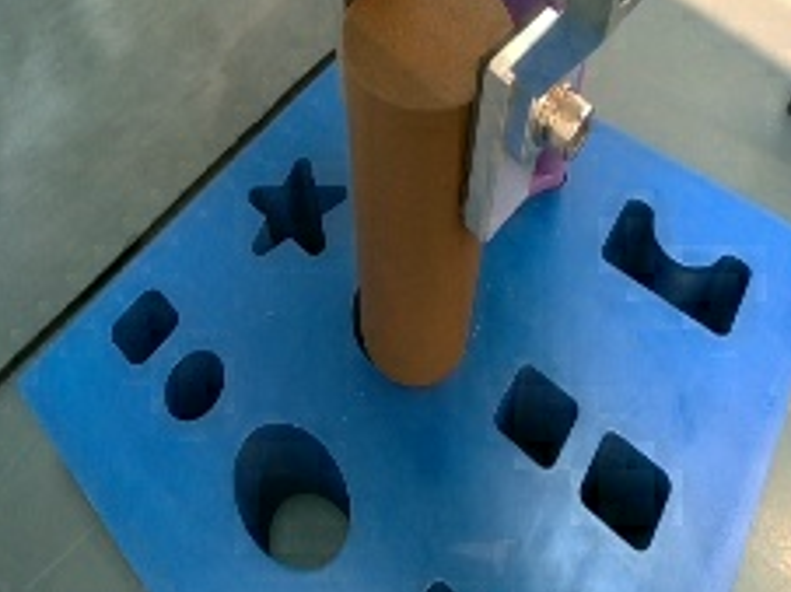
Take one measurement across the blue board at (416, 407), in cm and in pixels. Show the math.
Actual span: about 25.9 cm
Endpoints: (56, 336), (763, 476)
Span in the image = sqrt((763 - 56)^2 + (476 - 336)^2) = 721 px
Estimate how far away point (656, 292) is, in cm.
23.1
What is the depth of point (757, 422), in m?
0.182
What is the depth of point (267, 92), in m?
0.349
